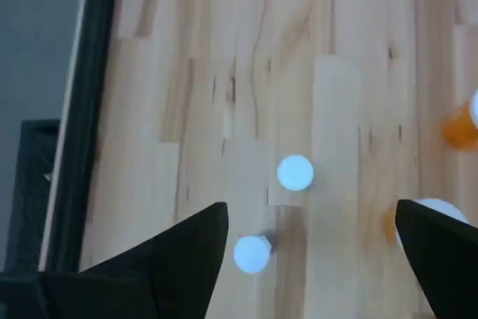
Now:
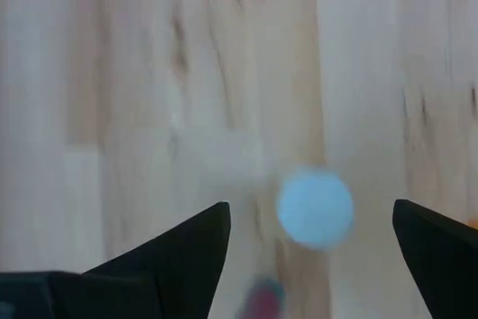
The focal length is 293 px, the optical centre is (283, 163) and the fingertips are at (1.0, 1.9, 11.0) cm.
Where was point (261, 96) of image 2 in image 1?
[277, 121]
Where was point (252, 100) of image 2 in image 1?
[271, 123]
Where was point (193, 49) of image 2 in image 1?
[239, 92]
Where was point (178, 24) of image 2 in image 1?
[233, 78]
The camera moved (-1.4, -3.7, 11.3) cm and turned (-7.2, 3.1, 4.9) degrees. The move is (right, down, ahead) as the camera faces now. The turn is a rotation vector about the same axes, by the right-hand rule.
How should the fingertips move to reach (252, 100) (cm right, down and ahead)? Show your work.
Same point in image 1: (271, 123)
Lens distortion: small, but the point shifts too little to triangulate reliably
Estimated depth ≈ 16.8 cm
Right of the camera = (x − centre x) × depth ÷ focal length = (252 − 283) × 16.8 ÷ 293 = -1.8 cm
Down from the camera = (y − centre y) × depth ÷ focal length = (100 − 163) × 16.8 ÷ 293 = -3.6 cm
From the fingertips = (right, down, depth) − fingertips = (-1.8, -3.6, 16.8) − (1.0, 1.9, 11.0) = (-2.8, -5.5, 5.8) cm
Between the fingers? no
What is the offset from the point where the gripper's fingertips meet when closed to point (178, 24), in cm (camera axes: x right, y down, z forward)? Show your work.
Same point in image 1: (233, 78)
Lens distortion: small
Without the rotation = (233, 78) rotated by (7.2, -3.1, -4.9) degrees = (205, 41)
Shift in x = 205 − 178 = 27 px
Pixels from centre = 205 − 283 = -78 px
Depth = (focal length × move right − pixels from centre × move ahead) ÷ shift = (293 × (-1.4) − (-78) × 11.3) ÷ 27 = (-410.2 − (-881.4)) ÷ 27 = 471.2 ÷ 27 = 17.5 cm
Right of the camera = (x − centre x) × depth ÷ focal length = (178 − 283) × 17.5 ÷ 293 = -6.3 cm
Down from the camera = (y − centre y) × depth ÷ focal length = (24 − 163) × 17.5 ÷ 293 = -8.3 cm
From the fingertips = (right, down, depth) − fingertips = (-6.3, -8.3, 17.5) − (1.0, 1.9, 11.0) = (-7.3, -10.2, 6.5) cm
Between the fingers? no
